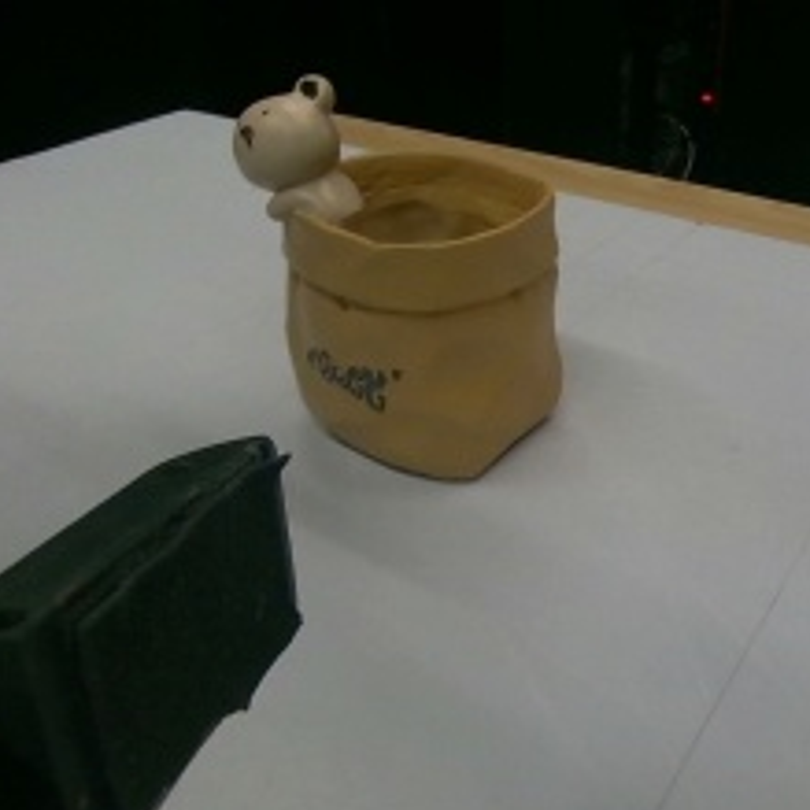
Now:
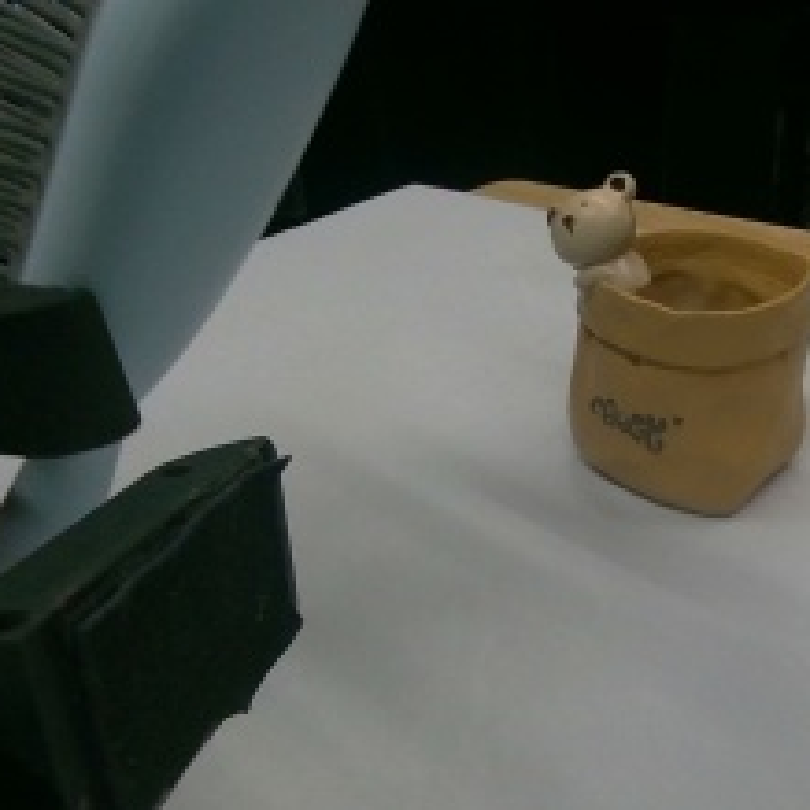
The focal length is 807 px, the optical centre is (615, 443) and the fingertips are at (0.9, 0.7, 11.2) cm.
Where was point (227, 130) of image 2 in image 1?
out of view
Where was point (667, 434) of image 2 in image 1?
[387, 390]
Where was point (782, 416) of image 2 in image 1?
[527, 365]
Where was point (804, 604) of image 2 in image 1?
[540, 579]
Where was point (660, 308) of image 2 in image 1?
[358, 240]
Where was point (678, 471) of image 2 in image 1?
[406, 431]
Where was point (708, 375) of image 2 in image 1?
[423, 319]
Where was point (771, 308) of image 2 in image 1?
[490, 239]
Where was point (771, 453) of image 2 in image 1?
[519, 407]
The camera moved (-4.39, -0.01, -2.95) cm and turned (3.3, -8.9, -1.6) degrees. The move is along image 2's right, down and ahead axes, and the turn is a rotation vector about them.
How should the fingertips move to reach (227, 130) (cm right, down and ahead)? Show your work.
Same point in image 1: out of view, so can't triangulate
Estimated depth ≈ 9.7 cm
Right of the camera = (x - centre x) * depth / focal length = (227 - 615) * 9.7 / 807 = -4.7 cm
Down from the camera = (y - centre y) * depth / focal length = (130 - 443) * 9.7 / 807 = -3.8 cm
Offset = (right, down, depth) - fingertips = (-4.7, -3.8, 9.7) - (0.9, 0.7, 11.2) = (-5.6, -4.5, -1.5) cm
Would the fingertips close on that exact spot? no
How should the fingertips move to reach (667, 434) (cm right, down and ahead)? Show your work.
Same point in image 1: (387, 390)
Lens distortion: small
With the camera's turn undone = (387, 390) rotated by (-3.3, 8.9, 1.6) degrees = (519, 433)
Shift in x = 519 - 667 = -148 px
Pixels from centre = 519 - 615 = -96 px
Depth = (focal length * move right - pixels from centre * move ahead) / shift = (807 * (-4.39) - (-96) * (-2.95)) / (-148) = (-3542.73 - 283.2) / (-148) = -3825.93 / (-148) = 25.9 cm
Right of the camera = (x - centre x) * depth / focal length = (667 - 615) * 25.9 / 807 = 1.7 cm
Down from the camera = (y - centre y) * depth / focal length = (434 - 443) * 25.9 / 807 = -0.3 cm
Offset = (right, down, depth) - fingertips = (1.7, -0.3, 25.9) - (0.9, 0.7, 11.2) = (0.8, -1.0, 14.7) cm
Would the fingertips close on that exact spot? no
